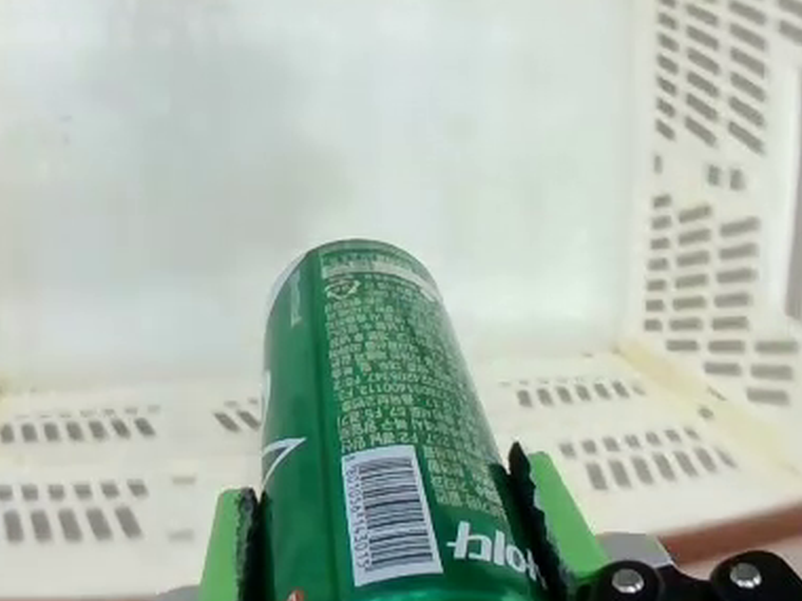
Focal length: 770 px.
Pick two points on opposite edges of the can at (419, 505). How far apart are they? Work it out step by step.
Physical size ≈ 4.4 cm
Edges: (265, 507), (512, 505)
Size in the image = √((512 − 265)² + (507 − 505)²) = 247 px
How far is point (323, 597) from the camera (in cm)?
10.5
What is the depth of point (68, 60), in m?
0.36
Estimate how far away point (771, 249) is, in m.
0.30
